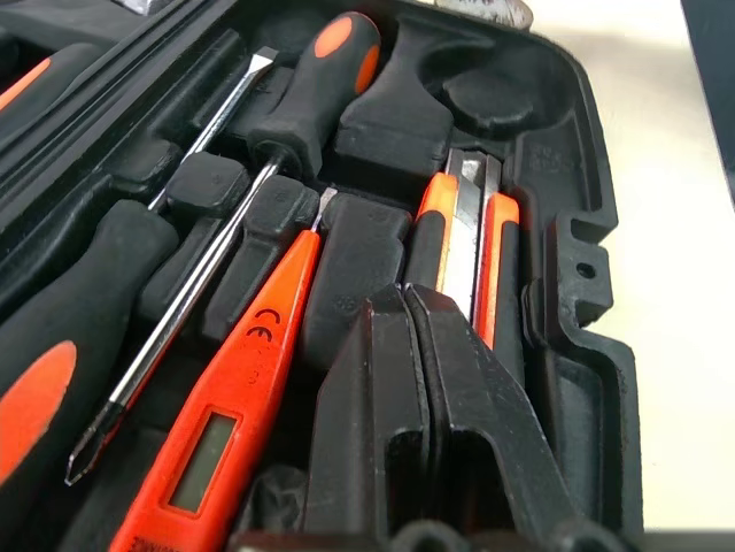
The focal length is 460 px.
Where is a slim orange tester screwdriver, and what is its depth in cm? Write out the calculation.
Position in the image: (234, 414)
Opposite edges: (195, 383), (273, 423)
Apparent size = sqrt((273 - 195)**2 + (423 - 383)**2) = 88 px
Physical size ~ 1.7 cm
Depth = focal length * physical size / apparent size = 460 * 1.7 / 88 = 8.9 cm
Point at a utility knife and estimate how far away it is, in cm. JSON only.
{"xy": [464, 246], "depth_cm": 12.1}
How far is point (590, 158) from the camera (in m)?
0.138
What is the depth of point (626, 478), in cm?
7.9
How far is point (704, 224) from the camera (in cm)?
15.8
